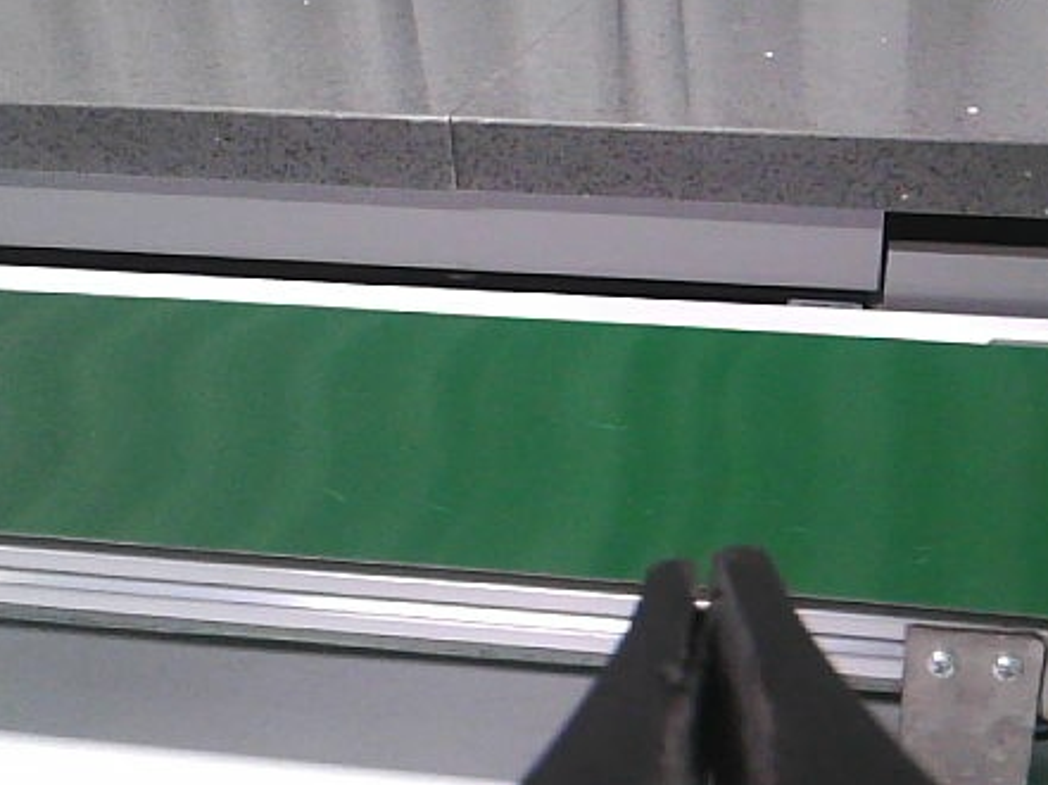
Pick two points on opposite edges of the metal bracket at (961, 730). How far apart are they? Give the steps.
Actual size ≈ 3.3 cm
Edge pixels: (901, 726), (1031, 736)
Apparent size = √((1031 - 901)² + (736 - 726)²) = 130 px
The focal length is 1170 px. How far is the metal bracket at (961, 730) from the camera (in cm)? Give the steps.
Depth = focal length · actual size / apparent size = 1170 · 3.3 / 130 = 29.7 cm
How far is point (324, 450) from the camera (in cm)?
36.2
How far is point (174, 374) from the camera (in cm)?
40.5
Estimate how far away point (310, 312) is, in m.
0.449
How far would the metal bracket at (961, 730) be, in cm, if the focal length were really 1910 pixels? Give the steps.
Depth = focal length · actual size / apparent size = 1910 · 3.3 / 130 = 48.5 cm
